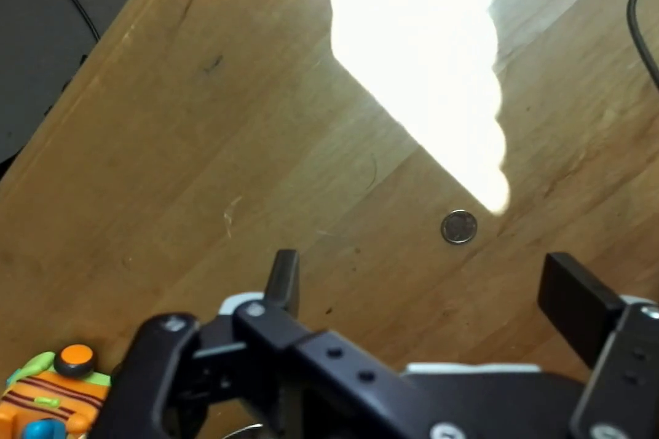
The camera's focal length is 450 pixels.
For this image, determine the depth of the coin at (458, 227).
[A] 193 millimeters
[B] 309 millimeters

B

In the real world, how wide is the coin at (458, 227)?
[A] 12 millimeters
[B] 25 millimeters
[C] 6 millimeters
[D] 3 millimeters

B

